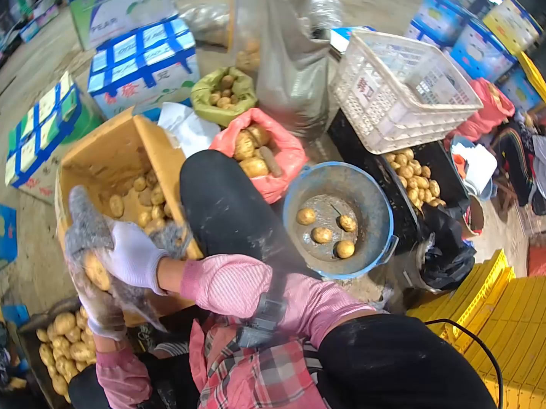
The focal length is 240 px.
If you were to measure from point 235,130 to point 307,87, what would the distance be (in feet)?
0.871

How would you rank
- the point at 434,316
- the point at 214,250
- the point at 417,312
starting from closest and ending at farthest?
the point at 214,250
the point at 434,316
the point at 417,312

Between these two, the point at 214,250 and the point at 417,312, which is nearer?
the point at 214,250

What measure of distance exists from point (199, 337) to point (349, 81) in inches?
33.98

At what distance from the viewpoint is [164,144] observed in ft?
1.892

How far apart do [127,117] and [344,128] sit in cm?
80.7

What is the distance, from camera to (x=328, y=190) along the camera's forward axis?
88.7 centimetres

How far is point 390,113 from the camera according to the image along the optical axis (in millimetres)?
577

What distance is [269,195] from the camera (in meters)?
0.698

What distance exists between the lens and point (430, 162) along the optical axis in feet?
2.995

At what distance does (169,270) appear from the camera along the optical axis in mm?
264

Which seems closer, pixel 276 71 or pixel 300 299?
pixel 300 299

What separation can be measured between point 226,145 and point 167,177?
238 millimetres

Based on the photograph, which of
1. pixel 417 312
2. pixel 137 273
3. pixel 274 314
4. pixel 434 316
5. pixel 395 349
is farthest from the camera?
pixel 417 312

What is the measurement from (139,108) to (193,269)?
858mm

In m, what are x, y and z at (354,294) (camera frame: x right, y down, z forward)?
(0.311, 0.344, 0.814)

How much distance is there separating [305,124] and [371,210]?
407 mm

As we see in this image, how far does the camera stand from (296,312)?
0.273 m

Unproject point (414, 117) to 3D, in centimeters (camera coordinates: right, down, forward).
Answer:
(39.5, -25.6, 54.1)

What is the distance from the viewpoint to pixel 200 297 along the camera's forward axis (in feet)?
0.861

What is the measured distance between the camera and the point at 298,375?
0.591ft

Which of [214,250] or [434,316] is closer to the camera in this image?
[214,250]

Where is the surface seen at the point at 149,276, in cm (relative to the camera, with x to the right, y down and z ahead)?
(-15.4, 8.6, 25.1)
